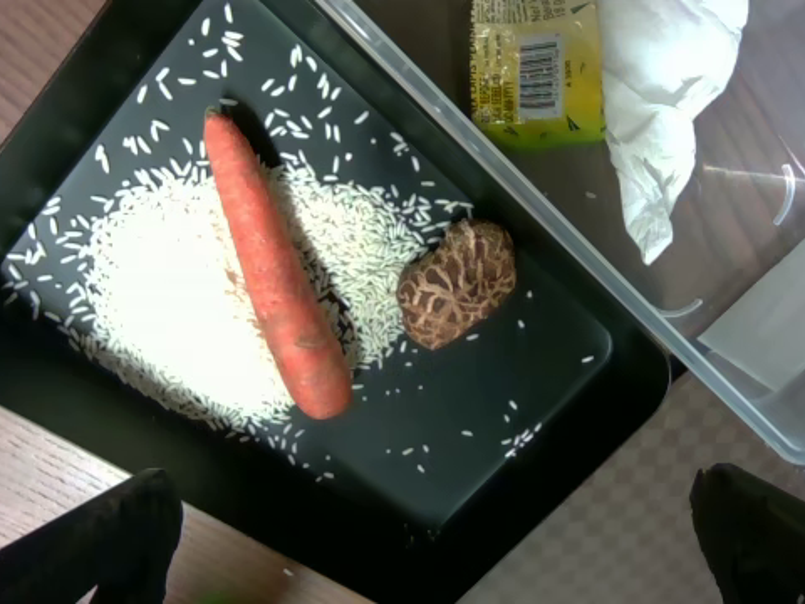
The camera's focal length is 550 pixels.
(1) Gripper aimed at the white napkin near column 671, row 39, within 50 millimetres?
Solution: No
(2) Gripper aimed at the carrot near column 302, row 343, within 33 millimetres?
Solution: No
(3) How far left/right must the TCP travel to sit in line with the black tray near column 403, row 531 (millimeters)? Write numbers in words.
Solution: Left: nineteen millimetres
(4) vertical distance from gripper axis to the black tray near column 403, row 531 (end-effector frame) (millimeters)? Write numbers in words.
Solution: Down: one hundred eighty millimetres
